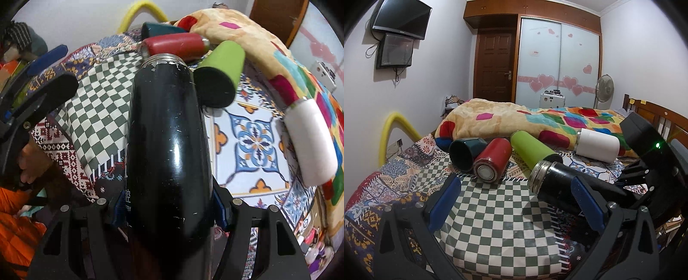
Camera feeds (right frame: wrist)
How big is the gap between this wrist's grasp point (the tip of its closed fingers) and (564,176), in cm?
7.3

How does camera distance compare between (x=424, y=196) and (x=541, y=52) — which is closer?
(x=424, y=196)

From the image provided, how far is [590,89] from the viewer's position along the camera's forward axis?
6.523 feet

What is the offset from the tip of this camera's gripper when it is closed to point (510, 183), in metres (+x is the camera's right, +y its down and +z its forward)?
(-0.011, 0.056, 0.128)

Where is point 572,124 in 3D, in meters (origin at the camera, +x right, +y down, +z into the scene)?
(0.356, -0.089, 0.786)

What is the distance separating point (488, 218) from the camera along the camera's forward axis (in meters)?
0.172

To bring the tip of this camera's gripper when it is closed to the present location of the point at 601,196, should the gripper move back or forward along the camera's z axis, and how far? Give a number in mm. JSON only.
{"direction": "back", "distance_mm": 58}

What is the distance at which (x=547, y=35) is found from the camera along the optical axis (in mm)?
1677

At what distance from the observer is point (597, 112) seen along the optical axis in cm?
104.5

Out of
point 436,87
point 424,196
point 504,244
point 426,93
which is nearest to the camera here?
point 504,244

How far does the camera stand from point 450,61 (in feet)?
5.394

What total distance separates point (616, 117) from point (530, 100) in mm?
1478

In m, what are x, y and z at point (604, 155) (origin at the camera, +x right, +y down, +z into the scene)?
(0.254, 0.050, 0.320)

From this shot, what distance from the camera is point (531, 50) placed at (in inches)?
71.97

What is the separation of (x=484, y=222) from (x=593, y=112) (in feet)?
4.043

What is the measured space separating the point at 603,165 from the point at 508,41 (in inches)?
113.12

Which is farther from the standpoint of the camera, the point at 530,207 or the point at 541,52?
the point at 541,52

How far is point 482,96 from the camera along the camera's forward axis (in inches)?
108.10

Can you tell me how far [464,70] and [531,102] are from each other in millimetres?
1482

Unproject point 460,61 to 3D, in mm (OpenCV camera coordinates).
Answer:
(-1031, -1419, 1970)

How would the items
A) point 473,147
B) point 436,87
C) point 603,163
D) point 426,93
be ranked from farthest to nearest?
point 436,87 > point 426,93 > point 603,163 > point 473,147

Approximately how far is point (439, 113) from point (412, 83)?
71.3 centimetres

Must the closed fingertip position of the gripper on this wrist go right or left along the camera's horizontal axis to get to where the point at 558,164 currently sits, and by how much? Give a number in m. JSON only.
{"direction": "right", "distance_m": 0.060}

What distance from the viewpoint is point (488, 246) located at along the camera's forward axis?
0.127 m

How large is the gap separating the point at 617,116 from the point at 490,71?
247.2cm

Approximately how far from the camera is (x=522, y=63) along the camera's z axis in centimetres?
193.0

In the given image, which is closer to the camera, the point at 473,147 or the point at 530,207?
the point at 530,207
